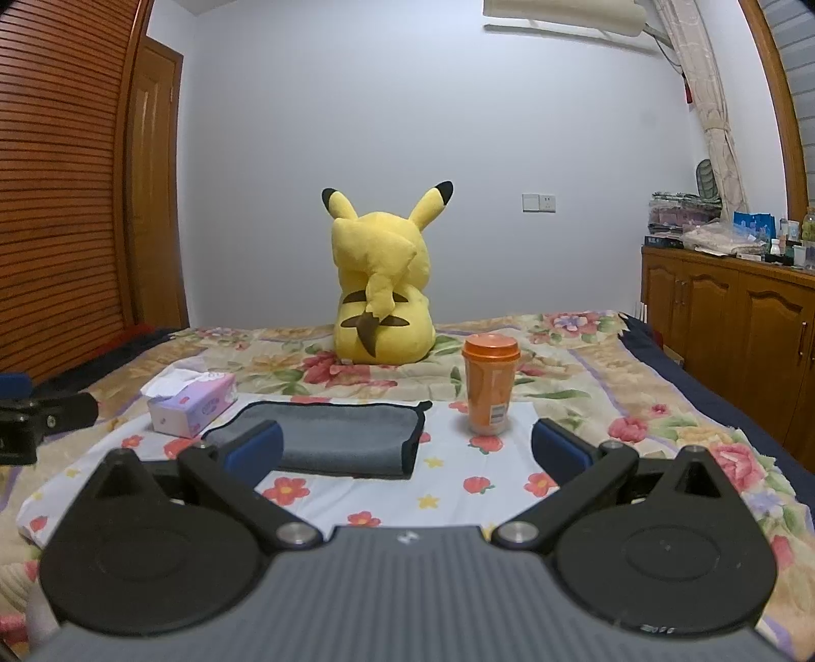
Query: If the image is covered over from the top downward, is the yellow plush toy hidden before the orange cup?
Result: yes
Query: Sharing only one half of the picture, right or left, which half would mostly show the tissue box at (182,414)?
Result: left
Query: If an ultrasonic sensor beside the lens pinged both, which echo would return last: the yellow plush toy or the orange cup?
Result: the yellow plush toy
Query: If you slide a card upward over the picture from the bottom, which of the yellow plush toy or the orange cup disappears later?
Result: the yellow plush toy
